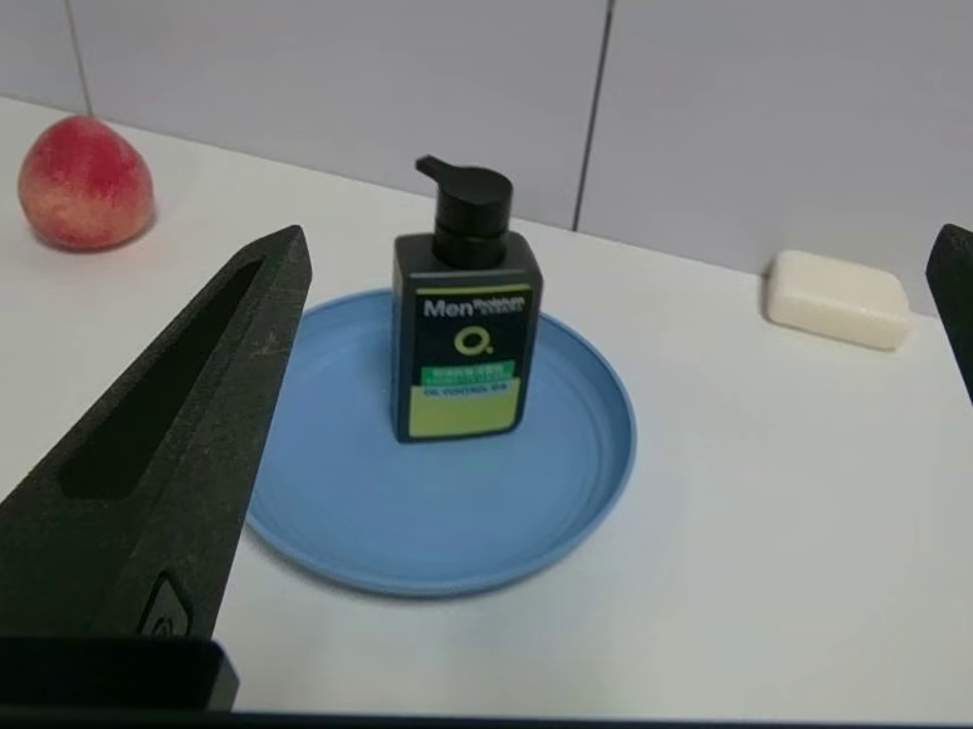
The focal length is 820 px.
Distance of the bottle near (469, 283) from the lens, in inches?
Roughly 13.8 inches from the viewpoint.
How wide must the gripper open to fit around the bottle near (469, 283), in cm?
It measures about 6.4 centimetres.
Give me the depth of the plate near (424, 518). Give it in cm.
Roughly 37.0 centimetres.
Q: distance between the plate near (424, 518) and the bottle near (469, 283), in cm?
The distance is about 11.1 centimetres.
